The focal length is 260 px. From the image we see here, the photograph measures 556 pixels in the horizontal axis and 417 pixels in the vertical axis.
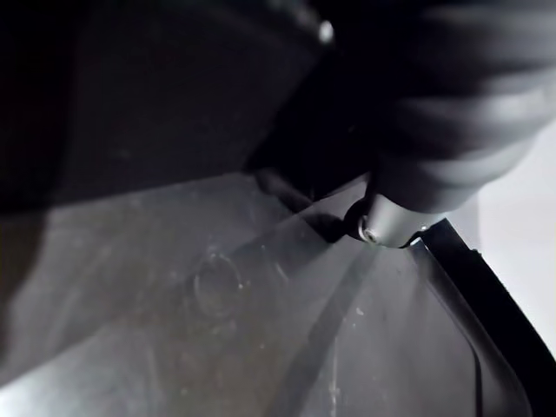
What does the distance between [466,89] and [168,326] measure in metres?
0.107

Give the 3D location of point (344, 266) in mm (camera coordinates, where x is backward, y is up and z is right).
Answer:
(-125, -24, 28)

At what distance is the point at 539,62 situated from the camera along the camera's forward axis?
2.66 inches

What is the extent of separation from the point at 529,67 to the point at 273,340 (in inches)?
4.14

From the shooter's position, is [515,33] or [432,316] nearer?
[515,33]

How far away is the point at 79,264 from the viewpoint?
63 mm

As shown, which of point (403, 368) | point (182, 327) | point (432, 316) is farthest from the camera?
point (432, 316)

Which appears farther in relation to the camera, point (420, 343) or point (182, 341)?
point (420, 343)

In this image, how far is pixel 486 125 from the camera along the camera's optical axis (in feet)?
0.266

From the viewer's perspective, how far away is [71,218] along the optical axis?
0.068 meters

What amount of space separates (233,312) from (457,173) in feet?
0.285

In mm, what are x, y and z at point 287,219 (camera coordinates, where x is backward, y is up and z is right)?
(-121, -1, 1)

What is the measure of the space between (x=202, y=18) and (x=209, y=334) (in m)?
0.097

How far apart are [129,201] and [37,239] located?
0.043 metres

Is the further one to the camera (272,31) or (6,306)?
(272,31)

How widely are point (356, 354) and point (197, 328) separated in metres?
0.061

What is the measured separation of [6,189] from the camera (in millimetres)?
92

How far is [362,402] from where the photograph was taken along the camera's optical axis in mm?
90

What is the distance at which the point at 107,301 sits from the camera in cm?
6.2

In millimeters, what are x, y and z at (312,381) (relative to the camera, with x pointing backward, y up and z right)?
(-81, -51, 8)

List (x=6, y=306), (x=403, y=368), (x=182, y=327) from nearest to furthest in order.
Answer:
(x=6, y=306) < (x=182, y=327) < (x=403, y=368)

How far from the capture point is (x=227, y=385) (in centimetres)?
6.6

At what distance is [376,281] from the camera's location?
0.136m
